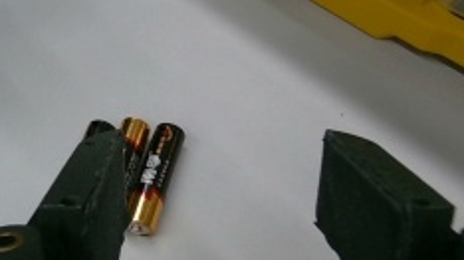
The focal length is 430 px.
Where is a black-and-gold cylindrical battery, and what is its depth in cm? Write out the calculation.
Pixel: (147, 195)
Edges: (136, 232), (169, 124)
Size in pixels = √((169 − 136)² + (232 − 124)²) = 113 px
Physical size ≈ 5.0 cm
Distance from the camera = focal length × physical size ÷ size in pixels = 430 × 5.0 ÷ 113 = 19.0 cm
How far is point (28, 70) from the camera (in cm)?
23.1
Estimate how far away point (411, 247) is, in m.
0.071
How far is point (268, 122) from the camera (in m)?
0.204
